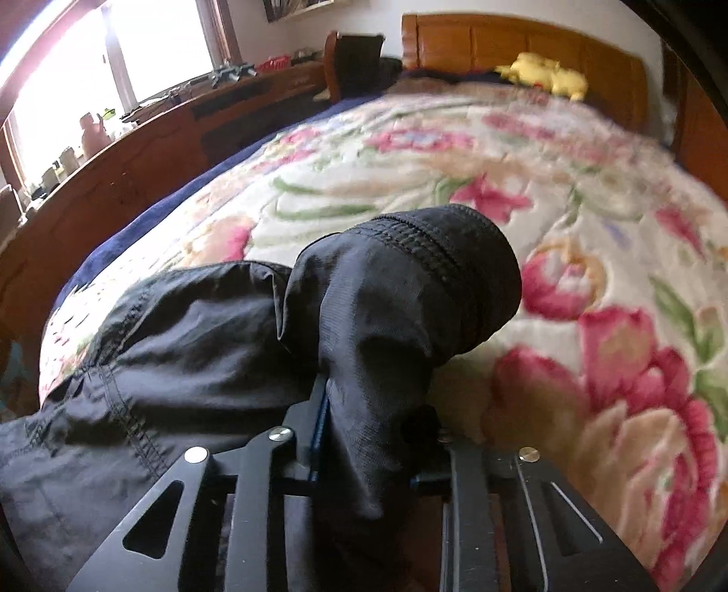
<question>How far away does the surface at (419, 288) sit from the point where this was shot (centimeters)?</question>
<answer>Around 8.8 centimeters</answer>
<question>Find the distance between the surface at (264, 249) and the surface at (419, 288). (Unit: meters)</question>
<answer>Around 0.228 meters</answer>
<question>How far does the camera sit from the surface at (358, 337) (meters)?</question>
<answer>Around 0.086 meters</answer>
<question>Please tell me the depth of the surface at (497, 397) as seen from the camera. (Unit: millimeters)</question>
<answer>Around 136 millimeters</answer>
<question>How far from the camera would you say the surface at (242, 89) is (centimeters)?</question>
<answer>Around 90.5 centimeters</answer>
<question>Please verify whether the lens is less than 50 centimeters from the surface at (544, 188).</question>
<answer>Yep</answer>
